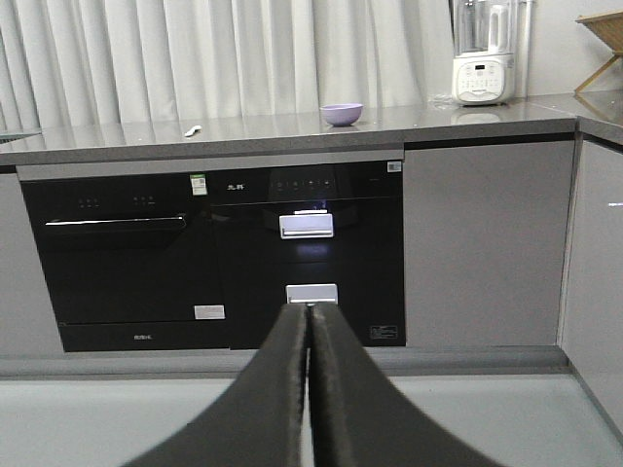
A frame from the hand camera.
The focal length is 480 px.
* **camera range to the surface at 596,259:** 1.254 m
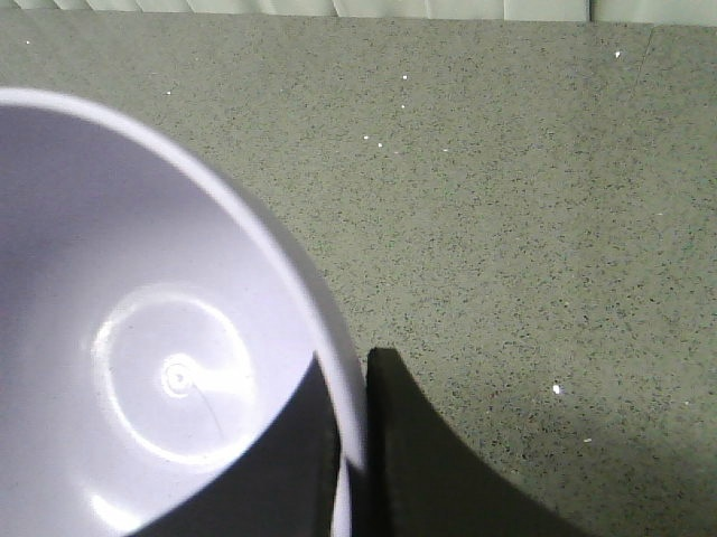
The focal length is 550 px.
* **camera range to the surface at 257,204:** 0.106 m
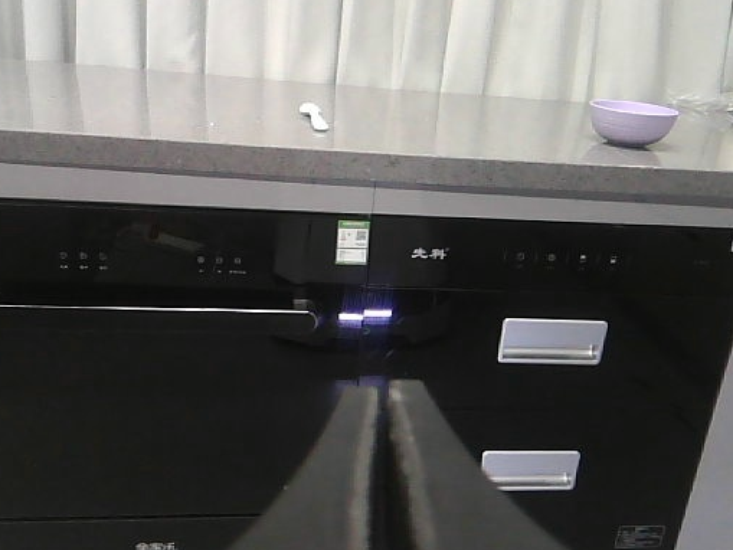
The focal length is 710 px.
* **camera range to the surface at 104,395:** 1.019 m
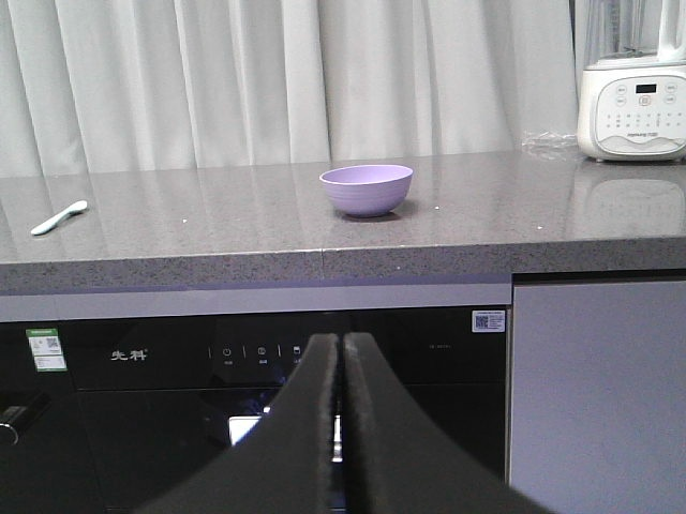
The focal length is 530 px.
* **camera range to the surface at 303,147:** 1.234 m
